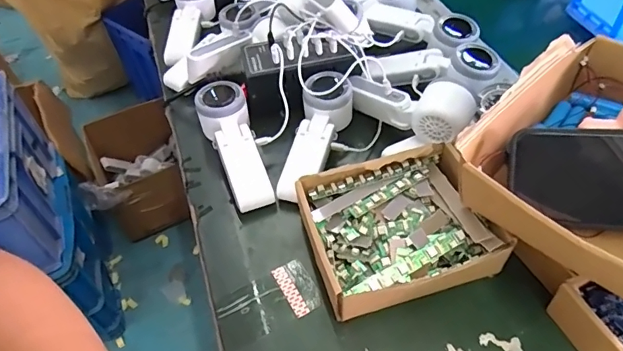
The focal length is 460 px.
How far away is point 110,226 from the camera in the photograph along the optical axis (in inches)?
50.76

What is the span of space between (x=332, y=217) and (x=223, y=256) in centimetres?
11.5

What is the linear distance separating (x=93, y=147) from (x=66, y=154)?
20.1cm

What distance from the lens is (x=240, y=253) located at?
0.458 meters

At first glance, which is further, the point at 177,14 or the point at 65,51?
the point at 65,51

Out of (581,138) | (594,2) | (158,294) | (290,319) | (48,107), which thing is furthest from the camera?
(48,107)

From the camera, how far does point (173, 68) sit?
626mm

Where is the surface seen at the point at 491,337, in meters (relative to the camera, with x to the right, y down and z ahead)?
(0.154, 0.139, 0.396)

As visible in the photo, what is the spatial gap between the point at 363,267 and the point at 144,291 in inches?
39.73

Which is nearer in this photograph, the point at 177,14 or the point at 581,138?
the point at 581,138

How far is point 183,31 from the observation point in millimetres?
686

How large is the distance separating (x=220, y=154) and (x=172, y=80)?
176 millimetres

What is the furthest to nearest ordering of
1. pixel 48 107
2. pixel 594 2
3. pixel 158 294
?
pixel 48 107, pixel 158 294, pixel 594 2

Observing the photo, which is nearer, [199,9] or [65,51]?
[199,9]

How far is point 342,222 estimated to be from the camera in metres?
0.447

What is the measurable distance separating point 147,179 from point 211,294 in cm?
83.6

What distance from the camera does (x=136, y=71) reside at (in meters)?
1.717

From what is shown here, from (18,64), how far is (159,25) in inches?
66.27

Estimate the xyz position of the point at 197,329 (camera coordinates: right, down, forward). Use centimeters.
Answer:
(-29.1, 39.4, 118.1)

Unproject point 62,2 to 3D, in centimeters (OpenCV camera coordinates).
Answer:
(-72.8, -50.6, 134.8)

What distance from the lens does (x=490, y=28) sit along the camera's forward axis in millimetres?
825

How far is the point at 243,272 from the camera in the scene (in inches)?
17.55

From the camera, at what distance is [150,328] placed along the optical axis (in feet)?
3.952
